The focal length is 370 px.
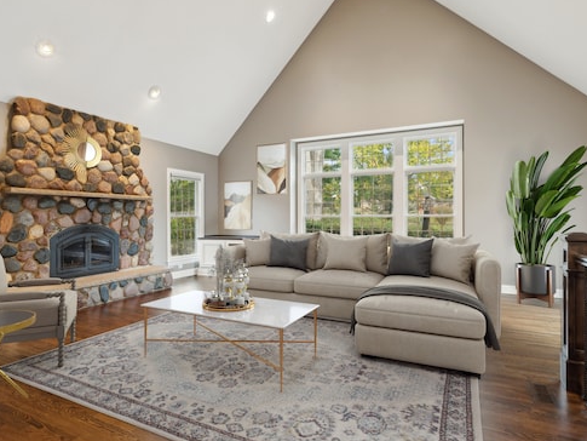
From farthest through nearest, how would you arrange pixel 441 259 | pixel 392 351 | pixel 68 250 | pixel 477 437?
pixel 68 250 → pixel 441 259 → pixel 392 351 → pixel 477 437

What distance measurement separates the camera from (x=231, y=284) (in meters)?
3.11

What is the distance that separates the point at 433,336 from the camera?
9.33ft

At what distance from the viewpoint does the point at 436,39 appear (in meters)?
5.55

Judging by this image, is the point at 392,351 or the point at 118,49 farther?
the point at 118,49

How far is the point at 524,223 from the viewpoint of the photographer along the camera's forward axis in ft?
15.8

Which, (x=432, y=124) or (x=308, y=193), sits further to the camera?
(x=308, y=193)

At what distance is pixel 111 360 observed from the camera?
9.77ft

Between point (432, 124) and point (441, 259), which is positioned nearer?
point (441, 259)

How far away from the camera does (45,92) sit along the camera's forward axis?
4.35m

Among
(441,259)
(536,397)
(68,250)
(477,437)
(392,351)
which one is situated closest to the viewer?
(477,437)

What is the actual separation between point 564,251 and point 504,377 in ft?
3.26

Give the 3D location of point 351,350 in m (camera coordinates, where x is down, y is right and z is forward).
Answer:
(1.10, 0.49, 3.22)

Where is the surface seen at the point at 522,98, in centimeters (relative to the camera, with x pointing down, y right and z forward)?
(-168, 314, 516)

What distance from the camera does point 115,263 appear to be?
547cm

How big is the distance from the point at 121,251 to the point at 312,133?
3682 mm

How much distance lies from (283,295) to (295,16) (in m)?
4.39

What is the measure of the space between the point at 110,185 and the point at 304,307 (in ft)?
12.1

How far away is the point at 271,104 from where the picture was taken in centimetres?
690

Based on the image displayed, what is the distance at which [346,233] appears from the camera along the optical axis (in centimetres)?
663

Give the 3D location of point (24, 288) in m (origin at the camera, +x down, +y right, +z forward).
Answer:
(0.70, -2.79, 3.82)

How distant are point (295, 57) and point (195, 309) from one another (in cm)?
522

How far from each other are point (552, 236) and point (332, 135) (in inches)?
138
